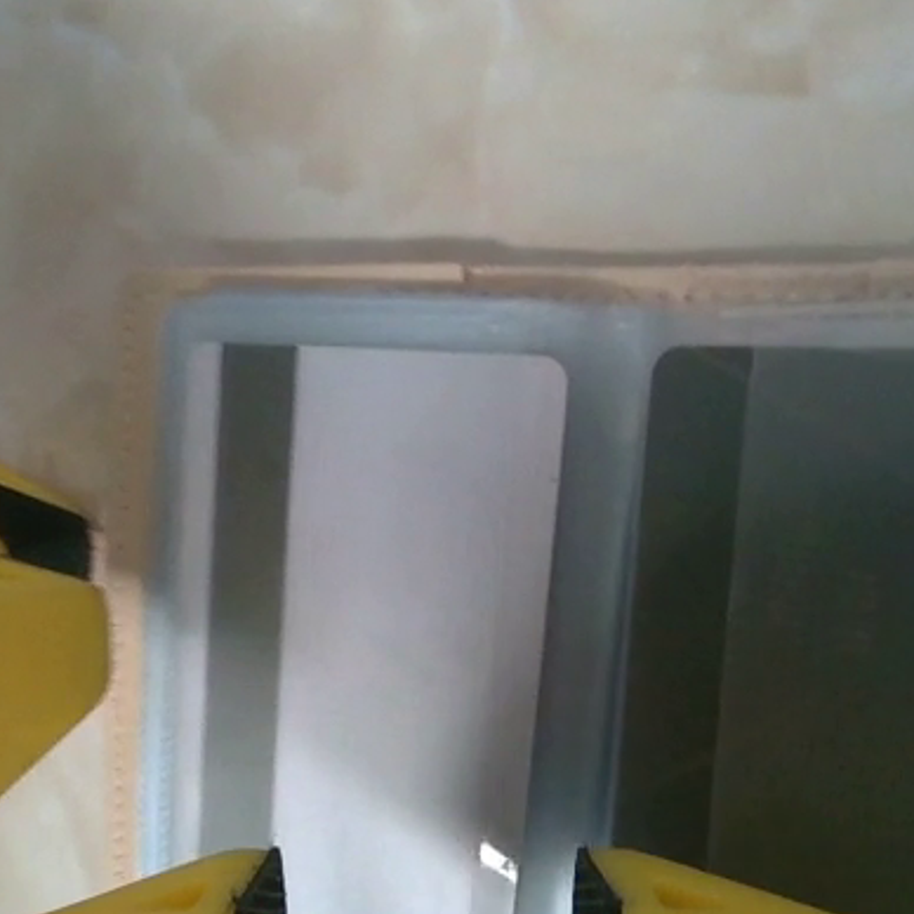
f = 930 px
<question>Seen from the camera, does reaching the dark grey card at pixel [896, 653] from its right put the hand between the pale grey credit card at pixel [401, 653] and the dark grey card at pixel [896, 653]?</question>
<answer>no</answer>
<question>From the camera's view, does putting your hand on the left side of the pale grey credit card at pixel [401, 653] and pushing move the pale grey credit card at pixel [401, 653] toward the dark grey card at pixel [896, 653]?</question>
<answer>yes</answer>
